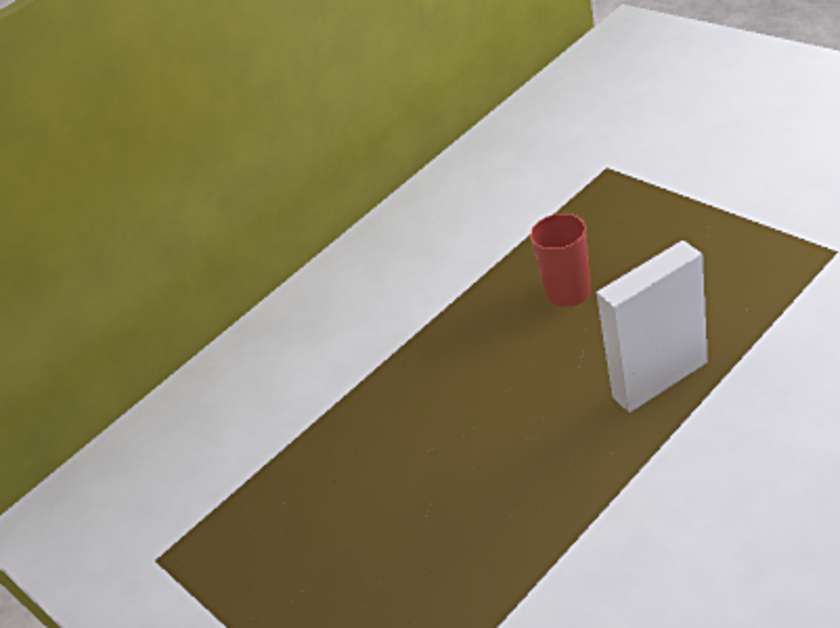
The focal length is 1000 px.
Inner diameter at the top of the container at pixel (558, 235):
5.2 centimetres
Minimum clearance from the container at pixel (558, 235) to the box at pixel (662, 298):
12.0 centimetres
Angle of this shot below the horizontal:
41 degrees
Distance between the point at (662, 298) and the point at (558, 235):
20.2 centimetres
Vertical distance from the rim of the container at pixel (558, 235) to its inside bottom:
7.5 centimetres
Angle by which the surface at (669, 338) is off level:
90 degrees
